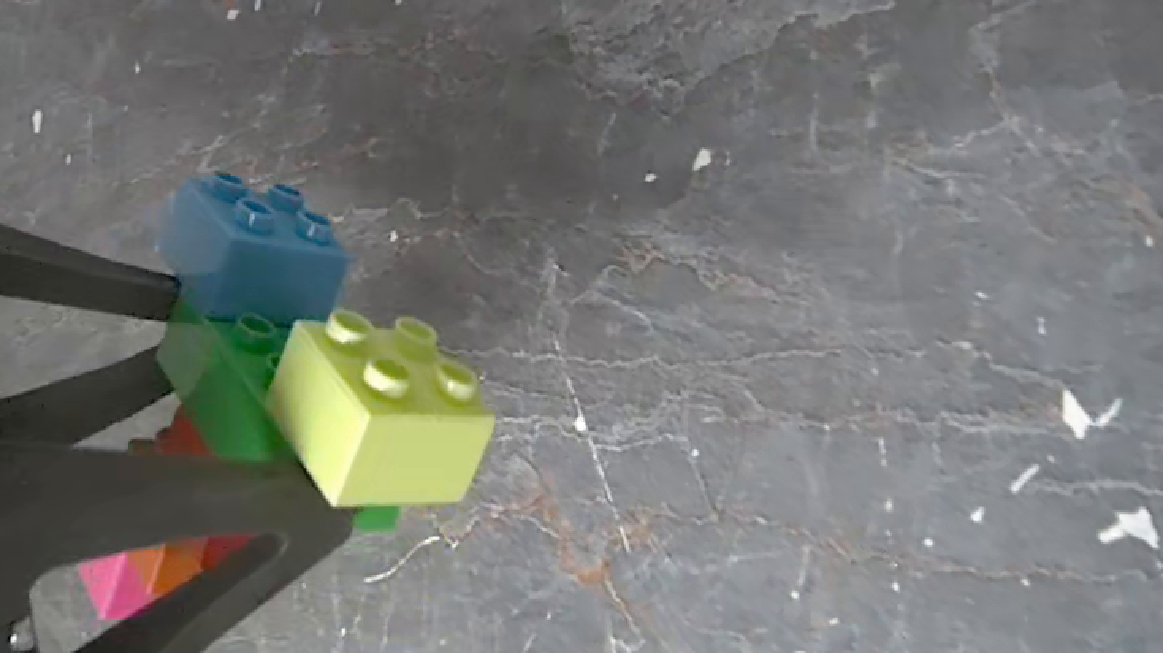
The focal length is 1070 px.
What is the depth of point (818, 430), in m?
0.270
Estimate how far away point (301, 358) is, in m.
0.205
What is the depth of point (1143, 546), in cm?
22.9
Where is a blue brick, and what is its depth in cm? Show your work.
Location: (254, 254)
Opposite edges: (161, 234), (345, 273)
Apparent span = √((345 - 161)² + (273 - 234)²) = 188 px
True span ≈ 4.3 cm
Depth = focal length × true span / apparent span = 1070 × 4.3 / 188 = 24.5 cm
